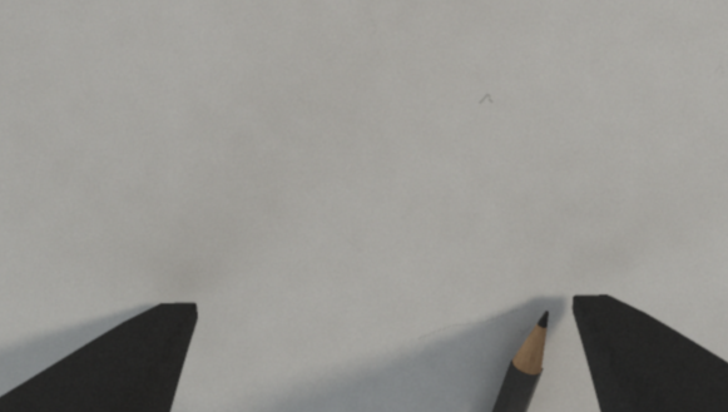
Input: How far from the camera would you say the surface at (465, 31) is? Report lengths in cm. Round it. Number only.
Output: 16
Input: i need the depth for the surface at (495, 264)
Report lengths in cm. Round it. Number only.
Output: 18
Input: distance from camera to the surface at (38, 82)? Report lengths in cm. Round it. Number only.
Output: 17
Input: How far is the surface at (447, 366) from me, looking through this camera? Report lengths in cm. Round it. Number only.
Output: 19
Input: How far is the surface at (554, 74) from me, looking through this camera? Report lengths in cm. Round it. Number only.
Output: 17
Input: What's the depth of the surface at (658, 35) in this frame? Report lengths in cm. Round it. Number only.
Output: 16
